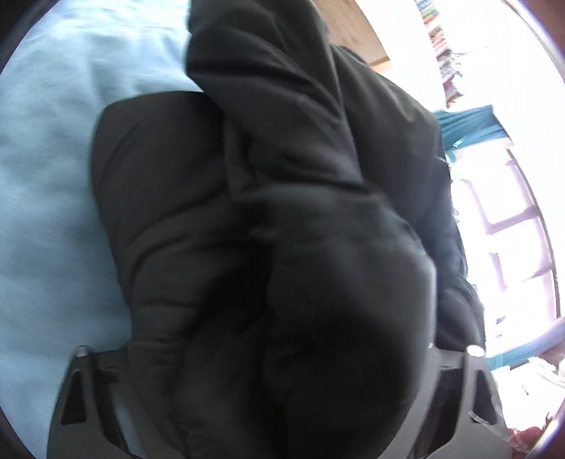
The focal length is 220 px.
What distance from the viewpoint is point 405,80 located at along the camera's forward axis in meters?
1.188

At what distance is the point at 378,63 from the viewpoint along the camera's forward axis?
1.051m

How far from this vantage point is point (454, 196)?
1.728 meters

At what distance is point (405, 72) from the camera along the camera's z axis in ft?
3.658

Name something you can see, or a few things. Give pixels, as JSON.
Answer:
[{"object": "light blue bedspread", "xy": [49, 183]}, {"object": "black padded jacket", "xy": [268, 219]}]

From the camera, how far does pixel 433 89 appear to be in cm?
121.6

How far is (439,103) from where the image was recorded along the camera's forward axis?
4.404 feet
